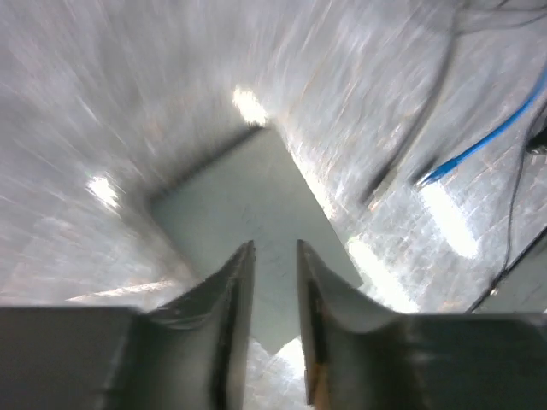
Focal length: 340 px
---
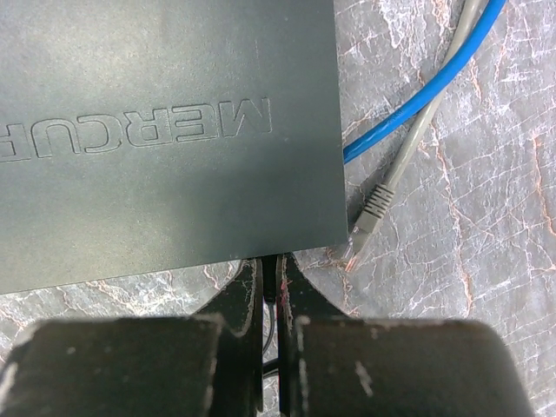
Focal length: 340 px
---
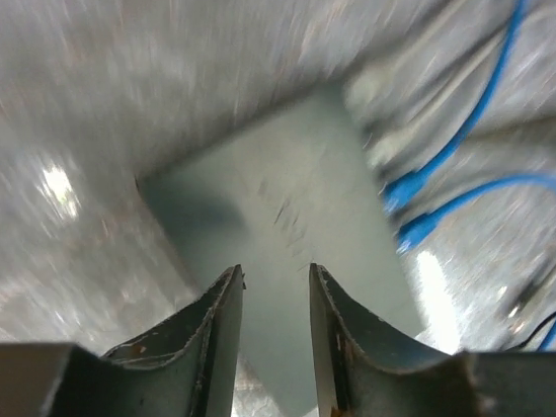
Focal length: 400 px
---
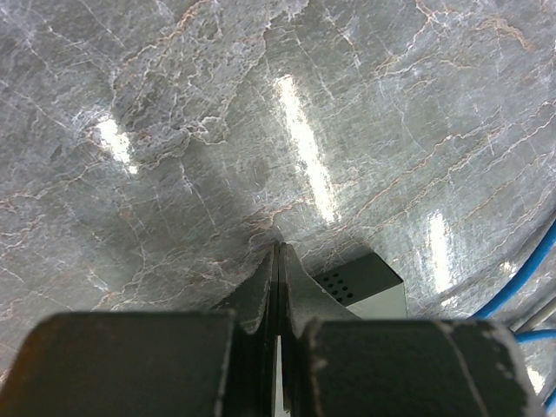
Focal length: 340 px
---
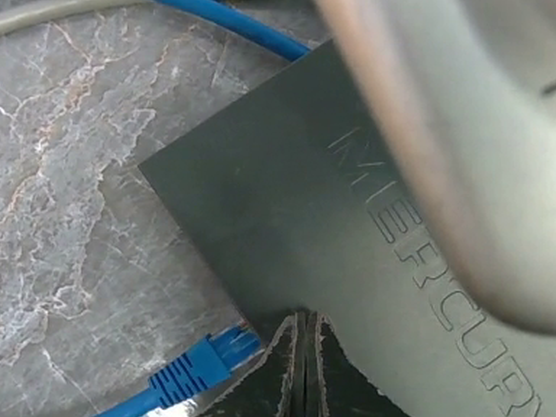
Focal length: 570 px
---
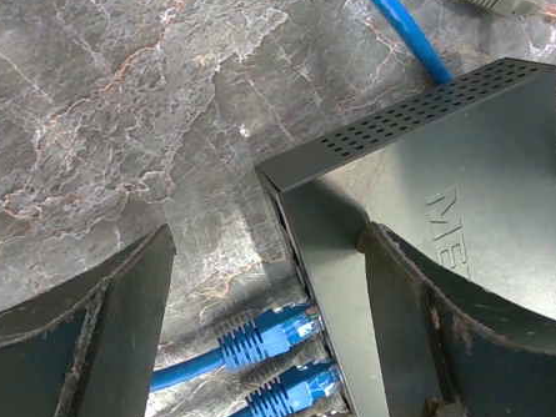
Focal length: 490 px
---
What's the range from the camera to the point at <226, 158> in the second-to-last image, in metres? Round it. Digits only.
0.16
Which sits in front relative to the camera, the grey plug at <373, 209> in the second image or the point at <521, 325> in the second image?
grey plug at <373, 209> in the second image
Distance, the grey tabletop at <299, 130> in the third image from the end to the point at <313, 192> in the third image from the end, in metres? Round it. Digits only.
0.03
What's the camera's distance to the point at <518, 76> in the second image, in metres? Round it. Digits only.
0.15
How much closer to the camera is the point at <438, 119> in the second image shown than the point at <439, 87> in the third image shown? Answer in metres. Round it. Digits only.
0.07
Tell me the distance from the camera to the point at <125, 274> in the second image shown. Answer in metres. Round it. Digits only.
0.12
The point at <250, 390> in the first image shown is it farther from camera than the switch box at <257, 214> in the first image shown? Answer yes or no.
Yes.
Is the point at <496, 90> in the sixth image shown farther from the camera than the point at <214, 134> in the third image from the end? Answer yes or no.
Yes.
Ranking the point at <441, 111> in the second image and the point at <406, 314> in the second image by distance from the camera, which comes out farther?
point at <406, 314> in the second image
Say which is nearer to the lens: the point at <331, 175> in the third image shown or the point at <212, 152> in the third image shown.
point at <212, 152> in the third image shown
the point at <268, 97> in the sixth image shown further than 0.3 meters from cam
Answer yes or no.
No.
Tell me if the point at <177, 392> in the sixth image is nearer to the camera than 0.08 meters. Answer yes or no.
No.
